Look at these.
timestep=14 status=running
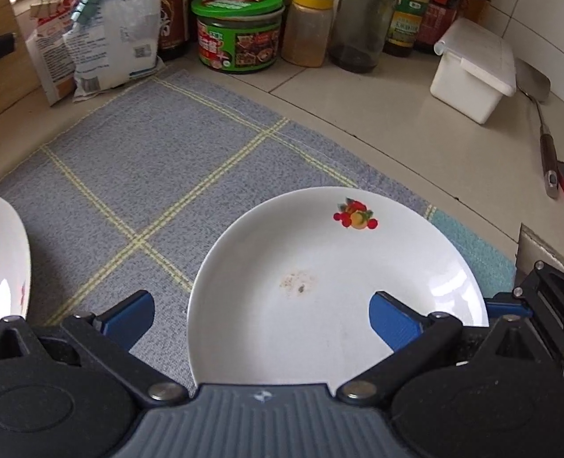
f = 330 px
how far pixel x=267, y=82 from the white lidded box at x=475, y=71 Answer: Around 243 millimeters.
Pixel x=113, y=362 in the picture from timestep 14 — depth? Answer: Around 69 millimeters.
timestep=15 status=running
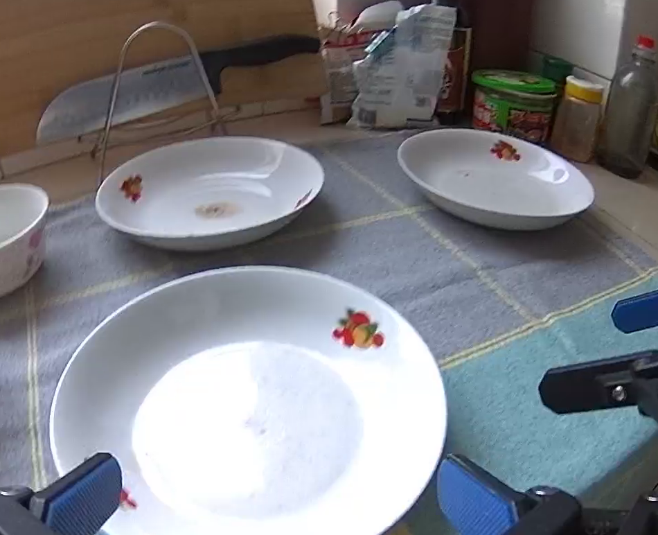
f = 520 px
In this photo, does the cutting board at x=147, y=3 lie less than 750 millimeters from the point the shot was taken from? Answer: Yes.
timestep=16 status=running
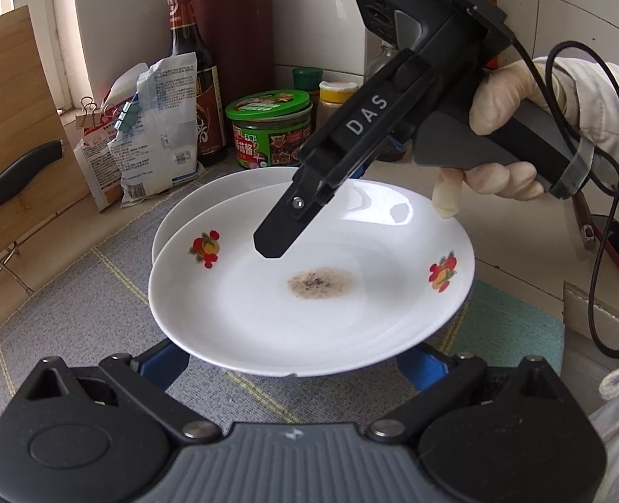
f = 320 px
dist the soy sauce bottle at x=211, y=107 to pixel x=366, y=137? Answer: Around 310 millimeters.
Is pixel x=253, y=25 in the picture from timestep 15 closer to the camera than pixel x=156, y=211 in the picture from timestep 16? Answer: No.
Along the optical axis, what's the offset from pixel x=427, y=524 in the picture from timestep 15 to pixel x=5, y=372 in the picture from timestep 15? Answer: Around 58 millimeters.
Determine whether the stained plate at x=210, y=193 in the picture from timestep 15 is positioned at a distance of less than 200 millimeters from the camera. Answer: No.
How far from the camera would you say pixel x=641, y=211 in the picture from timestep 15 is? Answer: Around 484 millimeters.
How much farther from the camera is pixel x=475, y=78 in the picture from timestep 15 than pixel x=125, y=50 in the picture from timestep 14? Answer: 294 millimeters.
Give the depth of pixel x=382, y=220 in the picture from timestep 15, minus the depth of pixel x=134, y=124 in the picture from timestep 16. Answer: 121 millimeters.
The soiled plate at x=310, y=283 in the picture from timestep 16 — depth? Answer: Around 175 millimeters.
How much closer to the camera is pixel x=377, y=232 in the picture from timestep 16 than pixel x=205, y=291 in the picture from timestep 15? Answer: 90 millimeters.
